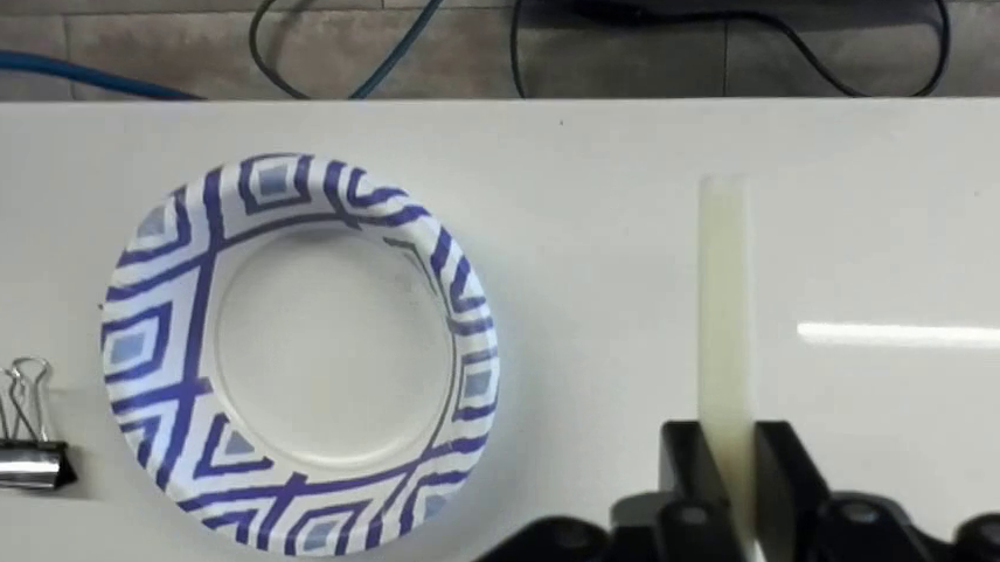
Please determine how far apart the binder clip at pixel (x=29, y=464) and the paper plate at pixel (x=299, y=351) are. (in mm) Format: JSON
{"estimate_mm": 126}
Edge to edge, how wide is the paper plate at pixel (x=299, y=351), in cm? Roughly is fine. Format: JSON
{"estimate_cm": 15}
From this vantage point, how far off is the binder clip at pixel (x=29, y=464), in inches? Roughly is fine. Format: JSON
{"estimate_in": 14}
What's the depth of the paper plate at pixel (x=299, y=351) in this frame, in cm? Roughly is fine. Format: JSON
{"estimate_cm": 35}
